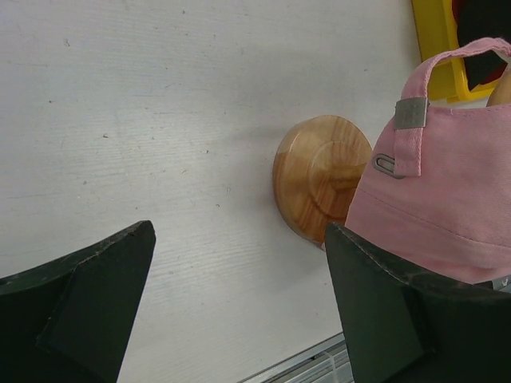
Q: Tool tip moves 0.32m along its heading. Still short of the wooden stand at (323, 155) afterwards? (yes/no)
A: No.
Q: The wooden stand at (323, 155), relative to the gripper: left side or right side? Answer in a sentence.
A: To reach the wooden stand at (323, 155), the hand has to go right.
